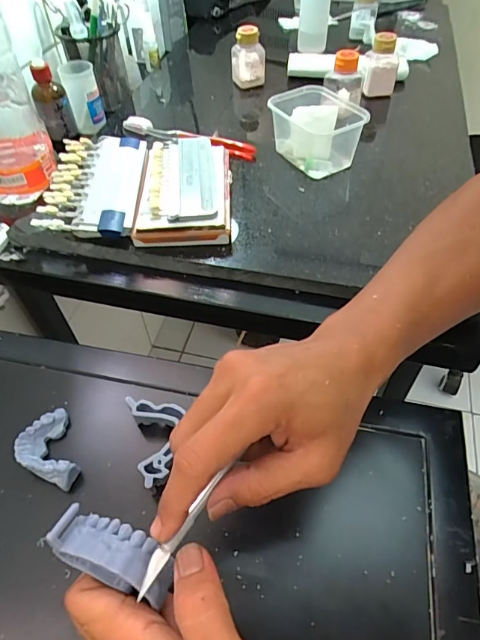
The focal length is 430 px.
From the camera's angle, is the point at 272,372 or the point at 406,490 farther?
the point at 406,490

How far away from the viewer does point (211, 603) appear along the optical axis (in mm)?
201

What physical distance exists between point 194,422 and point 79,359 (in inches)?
8.97

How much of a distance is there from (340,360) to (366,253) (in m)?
0.184

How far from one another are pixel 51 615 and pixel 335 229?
1.292 ft

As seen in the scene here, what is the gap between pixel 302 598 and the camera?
0.978 feet

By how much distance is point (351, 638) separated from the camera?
28.4 centimetres

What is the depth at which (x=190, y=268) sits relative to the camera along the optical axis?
42.0 centimetres

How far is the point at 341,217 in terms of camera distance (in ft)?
1.458

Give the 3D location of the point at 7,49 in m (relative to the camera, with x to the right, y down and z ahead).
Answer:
(-0.233, -0.271, 0.429)

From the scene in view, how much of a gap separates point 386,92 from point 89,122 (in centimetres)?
43.3

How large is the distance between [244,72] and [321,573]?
2.130 ft

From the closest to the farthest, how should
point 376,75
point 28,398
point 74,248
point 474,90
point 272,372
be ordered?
1. point 272,372
2. point 28,398
3. point 74,248
4. point 376,75
5. point 474,90

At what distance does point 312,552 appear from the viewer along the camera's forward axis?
0.316m

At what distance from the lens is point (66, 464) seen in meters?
0.341

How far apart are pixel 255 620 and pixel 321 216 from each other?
357 mm

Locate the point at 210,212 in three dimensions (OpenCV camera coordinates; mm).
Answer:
(-29, -104, 416)

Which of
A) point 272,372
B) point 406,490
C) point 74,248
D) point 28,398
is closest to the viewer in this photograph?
point 272,372

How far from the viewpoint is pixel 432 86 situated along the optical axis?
665mm

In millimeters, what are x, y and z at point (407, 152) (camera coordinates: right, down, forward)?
(203, -203, 518)

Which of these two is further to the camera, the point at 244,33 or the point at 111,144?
the point at 244,33

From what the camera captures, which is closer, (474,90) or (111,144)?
(111,144)

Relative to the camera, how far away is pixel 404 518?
32.9 centimetres
